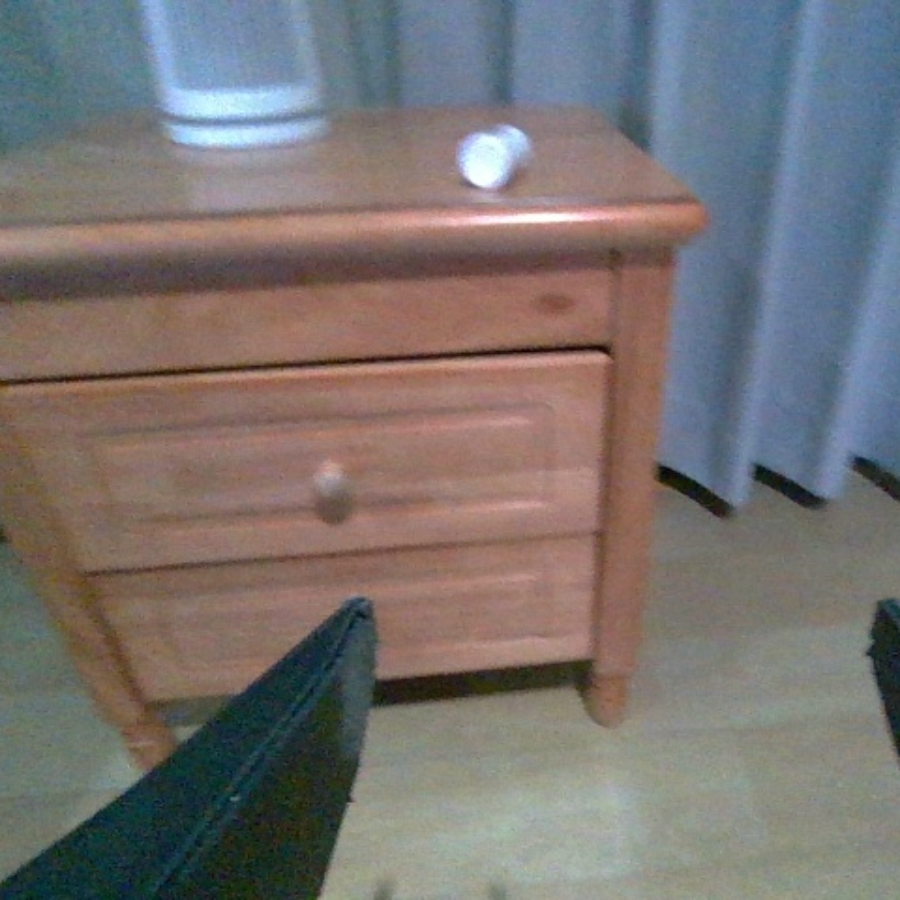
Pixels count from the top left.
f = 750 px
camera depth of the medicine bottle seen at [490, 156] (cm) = 44
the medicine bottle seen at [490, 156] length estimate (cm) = 5
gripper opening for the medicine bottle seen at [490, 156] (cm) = 3
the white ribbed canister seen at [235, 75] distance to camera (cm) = 57
